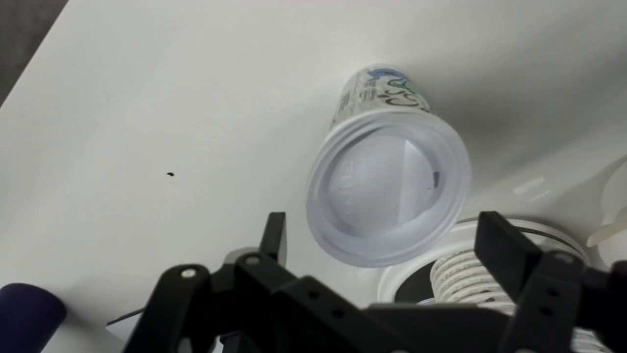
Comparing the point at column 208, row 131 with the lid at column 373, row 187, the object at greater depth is the point at column 208, row 131.
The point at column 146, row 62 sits 0.299 m from the camera.
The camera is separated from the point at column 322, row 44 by 0.280 m.
